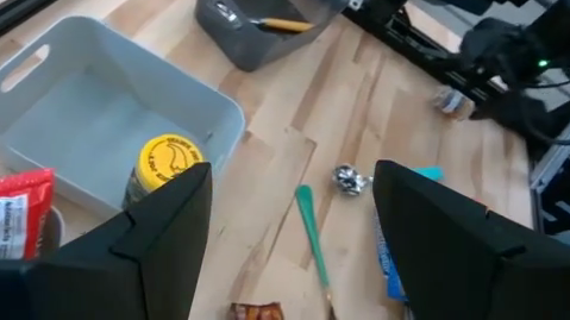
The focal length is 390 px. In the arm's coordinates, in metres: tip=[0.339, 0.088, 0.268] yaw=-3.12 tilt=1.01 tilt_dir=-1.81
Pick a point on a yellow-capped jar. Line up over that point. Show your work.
Yellow-capped jar: pixel (166, 164)
Spot straight below the gripper: (145, 309)
Error right in the picture ≈ -0.015 m (measured parallel to the ground, though from here the point appears right of the landing spot)
Error up in the picture ≈ 0.082 m
Picture right, in the arm's axes = (cos(yaw), sin(yaw)) = (cos(-3.12), sin(-3.12)) = (-1.000, -0.022)
Picture up, in the arm's axes = (-sin(yaw), cos(yaw)) = (0.022, -1.000)
Move = error right × picture right + error up × picture up = -0.015 × (-1.000, -0.022) + 0.082 × (0.022, -1.000) = (0.017, -0.082) m
Target = tip + move = (0.339, 0.088) + (0.017, -0.082) = (0.356, 0.006) m
Distance to move = √(0.017² + (-0.082)²) = 0.084 m
Lined up already (within 0.02 m)? 0.084 ≥ 0.02, so no
